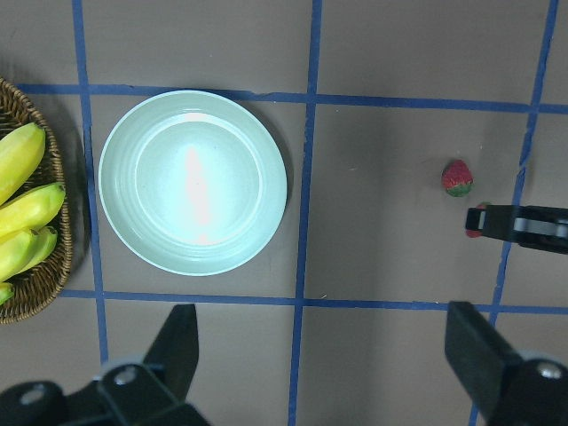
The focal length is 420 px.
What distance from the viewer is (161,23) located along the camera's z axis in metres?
0.415

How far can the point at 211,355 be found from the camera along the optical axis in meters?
0.517

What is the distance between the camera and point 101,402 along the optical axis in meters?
0.091

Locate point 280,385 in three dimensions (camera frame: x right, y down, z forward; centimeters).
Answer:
(-1.3, 22.2, 53.0)

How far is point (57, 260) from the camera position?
1.485 ft

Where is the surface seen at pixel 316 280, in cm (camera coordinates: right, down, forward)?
(3.0, 8.2, 49.1)

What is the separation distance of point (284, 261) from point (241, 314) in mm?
86

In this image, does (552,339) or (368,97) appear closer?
(368,97)

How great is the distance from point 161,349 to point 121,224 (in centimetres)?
36.6

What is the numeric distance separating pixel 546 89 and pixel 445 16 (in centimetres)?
13.4

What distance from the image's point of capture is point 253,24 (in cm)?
41.7

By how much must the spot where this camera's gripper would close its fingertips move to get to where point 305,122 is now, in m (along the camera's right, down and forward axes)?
(0.004, -0.134, 0.283)

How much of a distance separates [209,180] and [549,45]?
0.382 metres

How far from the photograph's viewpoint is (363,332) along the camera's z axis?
0.510 m

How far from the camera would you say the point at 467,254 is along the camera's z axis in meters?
0.484

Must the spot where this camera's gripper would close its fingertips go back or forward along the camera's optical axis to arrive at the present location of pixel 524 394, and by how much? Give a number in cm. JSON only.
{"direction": "back", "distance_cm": 6.9}

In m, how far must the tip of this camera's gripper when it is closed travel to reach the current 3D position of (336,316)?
0.359

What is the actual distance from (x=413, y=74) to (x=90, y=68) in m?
0.333

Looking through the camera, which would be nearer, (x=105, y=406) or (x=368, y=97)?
(x=105, y=406)

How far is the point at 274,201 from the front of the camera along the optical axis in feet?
1.465

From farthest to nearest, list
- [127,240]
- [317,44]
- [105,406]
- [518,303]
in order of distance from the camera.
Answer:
[518,303] → [127,240] → [317,44] → [105,406]

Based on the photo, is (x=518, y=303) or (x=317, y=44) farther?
(x=518, y=303)

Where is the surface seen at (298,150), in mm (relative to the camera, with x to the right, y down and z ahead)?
(8, -66, 450)

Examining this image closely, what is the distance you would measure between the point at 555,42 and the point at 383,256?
0.939 ft

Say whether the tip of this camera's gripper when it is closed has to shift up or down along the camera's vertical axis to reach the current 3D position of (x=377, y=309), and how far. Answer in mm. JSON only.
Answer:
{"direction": "down", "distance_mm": 80}

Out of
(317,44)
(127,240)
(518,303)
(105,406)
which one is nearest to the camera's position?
(105,406)

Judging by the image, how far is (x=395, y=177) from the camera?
45.9cm
